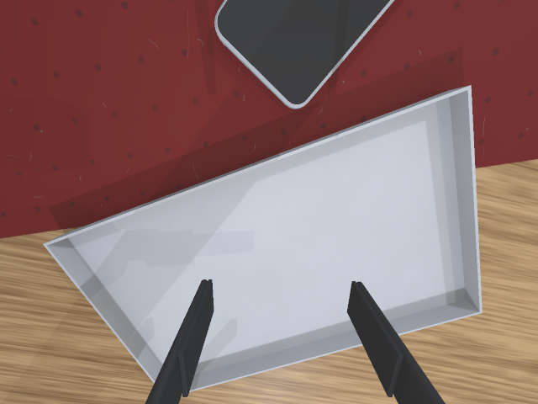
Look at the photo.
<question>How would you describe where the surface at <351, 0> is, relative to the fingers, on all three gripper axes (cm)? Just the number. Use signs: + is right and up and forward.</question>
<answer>4.3, 15.4, 6.1</answer>
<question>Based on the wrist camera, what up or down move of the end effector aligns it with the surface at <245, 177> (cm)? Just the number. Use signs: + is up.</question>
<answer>4.9</answer>
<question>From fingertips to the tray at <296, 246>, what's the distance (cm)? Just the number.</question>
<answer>7.4</answer>
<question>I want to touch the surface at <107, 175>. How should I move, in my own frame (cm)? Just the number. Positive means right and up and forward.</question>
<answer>-13.0, 5.0, 7.3</answer>
